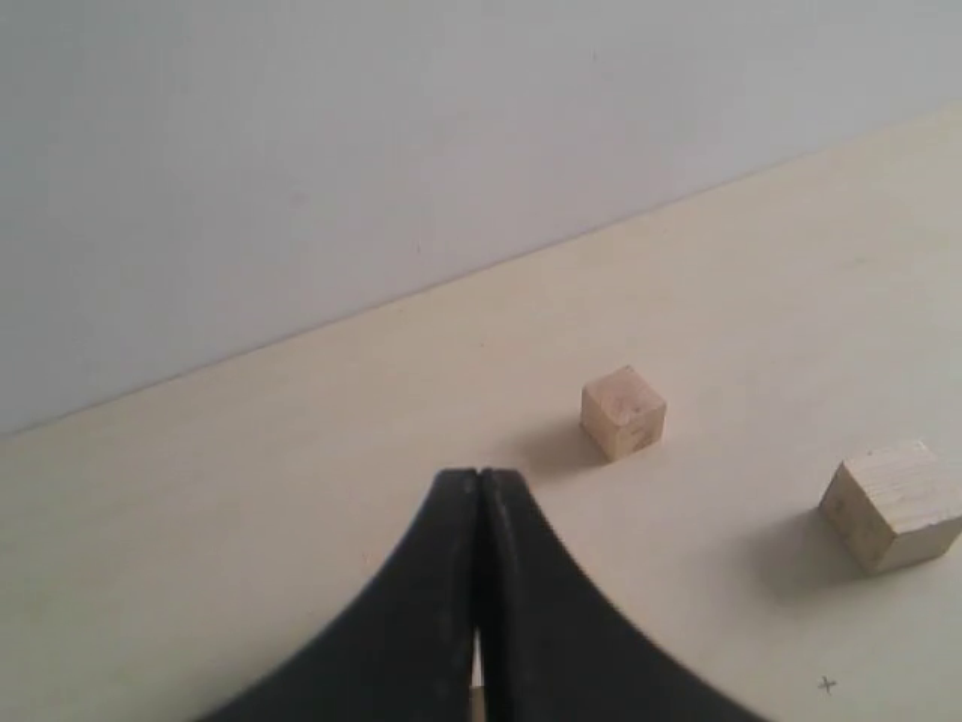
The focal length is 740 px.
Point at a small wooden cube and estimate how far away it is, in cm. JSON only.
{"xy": [623, 412], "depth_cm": 46.4}
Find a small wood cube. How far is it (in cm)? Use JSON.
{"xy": [893, 503], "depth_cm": 40.1}
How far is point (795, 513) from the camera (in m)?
0.453
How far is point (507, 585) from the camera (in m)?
0.082
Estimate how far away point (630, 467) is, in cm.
48.4
